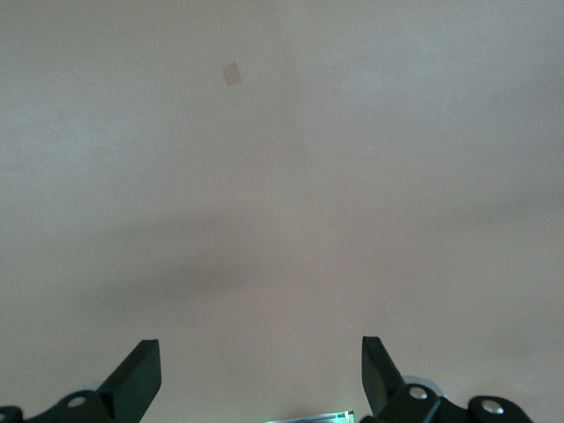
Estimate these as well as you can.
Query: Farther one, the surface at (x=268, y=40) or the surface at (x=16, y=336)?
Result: The surface at (x=16, y=336)
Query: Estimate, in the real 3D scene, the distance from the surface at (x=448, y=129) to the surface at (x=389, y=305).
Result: 0.313 m
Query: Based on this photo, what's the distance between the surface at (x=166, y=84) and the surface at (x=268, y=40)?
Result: 0.168 m
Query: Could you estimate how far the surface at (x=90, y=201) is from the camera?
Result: 0.567 m
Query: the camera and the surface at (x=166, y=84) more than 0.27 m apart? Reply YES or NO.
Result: YES
